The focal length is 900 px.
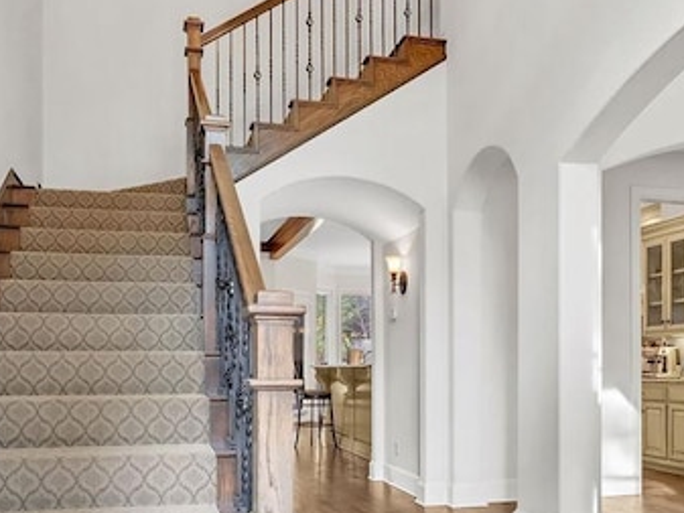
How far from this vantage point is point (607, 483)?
666 centimetres

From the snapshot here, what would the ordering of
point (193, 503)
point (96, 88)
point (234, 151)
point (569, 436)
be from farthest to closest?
point (96, 88) → point (234, 151) → point (569, 436) → point (193, 503)

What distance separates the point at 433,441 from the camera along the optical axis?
21.3 feet

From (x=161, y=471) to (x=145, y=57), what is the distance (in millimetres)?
5360

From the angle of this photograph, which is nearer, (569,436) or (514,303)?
(569,436)

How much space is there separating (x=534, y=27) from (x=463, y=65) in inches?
48.9

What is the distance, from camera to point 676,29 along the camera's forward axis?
11.5 ft

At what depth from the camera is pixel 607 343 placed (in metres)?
7.01

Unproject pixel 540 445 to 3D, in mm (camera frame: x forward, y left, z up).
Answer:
(4942, -1112, -1056)

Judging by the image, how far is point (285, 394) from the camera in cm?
263

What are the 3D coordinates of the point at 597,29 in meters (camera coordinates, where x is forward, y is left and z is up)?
(4.25, -1.22, 1.09)

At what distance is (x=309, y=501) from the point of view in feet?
21.1

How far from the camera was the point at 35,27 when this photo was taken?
731 centimetres

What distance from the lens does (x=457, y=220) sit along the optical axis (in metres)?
6.47

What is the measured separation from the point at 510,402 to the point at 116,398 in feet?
12.0

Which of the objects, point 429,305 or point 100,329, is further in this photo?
point 429,305

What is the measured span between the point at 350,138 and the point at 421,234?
92cm

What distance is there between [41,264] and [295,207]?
268cm

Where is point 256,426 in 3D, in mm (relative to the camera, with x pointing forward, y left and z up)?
(2647, 244, -496)

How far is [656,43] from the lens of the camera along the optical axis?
12.1 feet

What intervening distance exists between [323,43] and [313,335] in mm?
7592

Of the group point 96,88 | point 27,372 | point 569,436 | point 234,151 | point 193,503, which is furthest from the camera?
point 96,88
